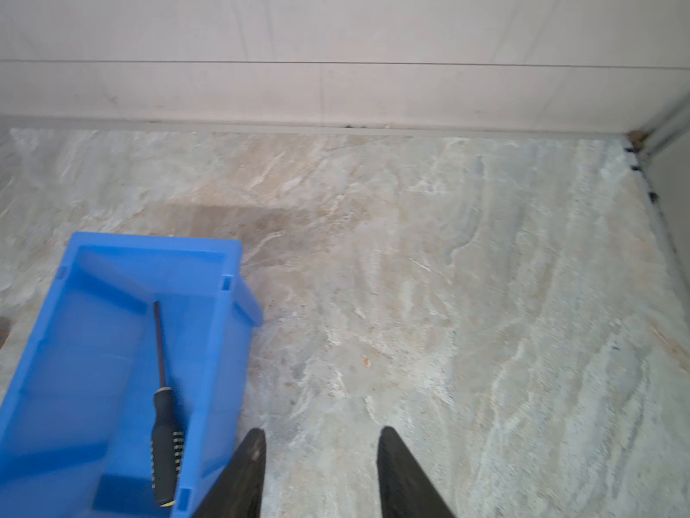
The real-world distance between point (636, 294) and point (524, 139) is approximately 22cm.
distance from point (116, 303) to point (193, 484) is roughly 19cm
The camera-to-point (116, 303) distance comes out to 27cm.
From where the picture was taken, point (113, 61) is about 35cm away.
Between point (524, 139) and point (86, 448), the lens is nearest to point (86, 448).
